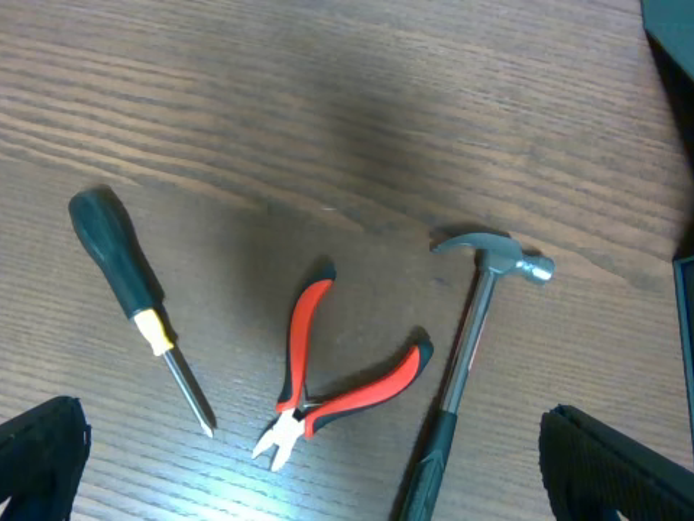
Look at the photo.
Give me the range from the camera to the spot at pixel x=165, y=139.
It's roughly 27.8 centimetres from the lens.
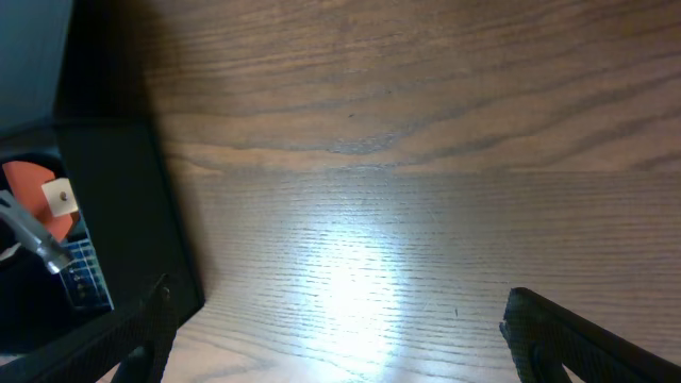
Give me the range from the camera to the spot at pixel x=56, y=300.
It's roughly 37.2 centimetres from the lens.
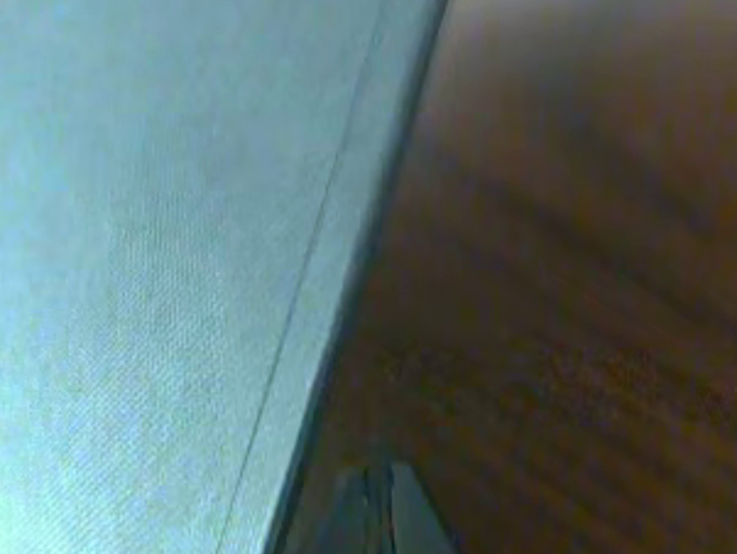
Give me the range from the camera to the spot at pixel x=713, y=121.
It's roughly 14.0 centimetres from the lens.
